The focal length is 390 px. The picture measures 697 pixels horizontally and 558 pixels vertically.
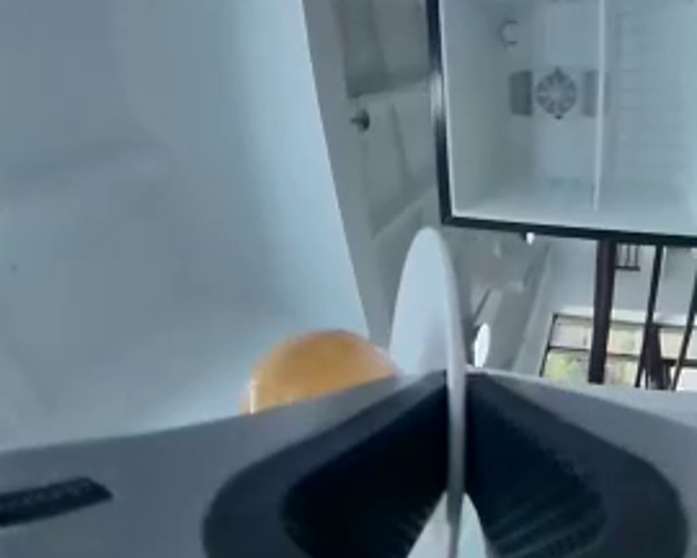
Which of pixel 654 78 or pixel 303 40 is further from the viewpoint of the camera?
pixel 303 40

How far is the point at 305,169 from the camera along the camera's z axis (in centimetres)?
188.8

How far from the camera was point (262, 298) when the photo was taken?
273.9cm

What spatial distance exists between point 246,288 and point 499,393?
278.7 centimetres

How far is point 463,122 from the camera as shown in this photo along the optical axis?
1.912 feet

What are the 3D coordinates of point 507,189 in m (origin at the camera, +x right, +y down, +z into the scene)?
(0.291, -0.159, 0.669)

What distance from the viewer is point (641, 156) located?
1.855 feet

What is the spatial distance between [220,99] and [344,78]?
2.525 feet

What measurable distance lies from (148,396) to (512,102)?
2.447m

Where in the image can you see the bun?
(316, 362)

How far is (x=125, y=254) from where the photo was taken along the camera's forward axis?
2592mm

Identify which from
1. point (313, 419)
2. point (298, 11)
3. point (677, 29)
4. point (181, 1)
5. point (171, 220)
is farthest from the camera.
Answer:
point (171, 220)

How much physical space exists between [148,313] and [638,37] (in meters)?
3.085

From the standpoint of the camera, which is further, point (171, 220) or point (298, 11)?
point (171, 220)

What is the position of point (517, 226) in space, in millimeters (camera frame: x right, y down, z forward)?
(266, -77, 579)

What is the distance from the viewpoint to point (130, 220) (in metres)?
2.573

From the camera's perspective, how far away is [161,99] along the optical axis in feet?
7.665

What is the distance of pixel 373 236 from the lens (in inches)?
83.21
